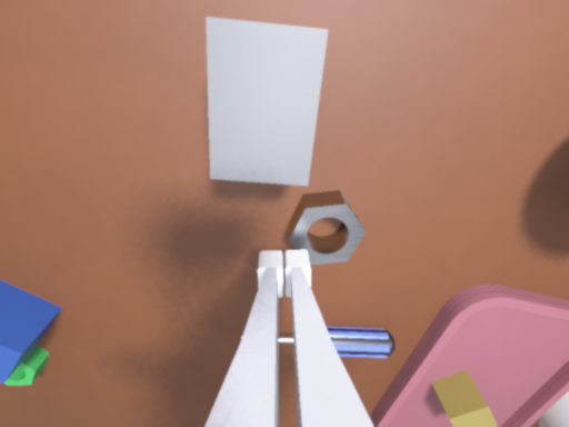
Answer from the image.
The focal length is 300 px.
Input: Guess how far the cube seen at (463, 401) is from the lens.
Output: Depth: 19.7 centimeters.
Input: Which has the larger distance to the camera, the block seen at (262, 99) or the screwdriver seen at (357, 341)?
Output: The screwdriver is more distant.
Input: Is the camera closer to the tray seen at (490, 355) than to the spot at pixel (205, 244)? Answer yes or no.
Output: No
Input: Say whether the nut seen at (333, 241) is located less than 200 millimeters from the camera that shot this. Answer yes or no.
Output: Yes
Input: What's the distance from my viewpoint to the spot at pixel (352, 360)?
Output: About 20.9 centimeters from the camera.
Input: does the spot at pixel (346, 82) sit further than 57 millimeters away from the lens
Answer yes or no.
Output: Yes
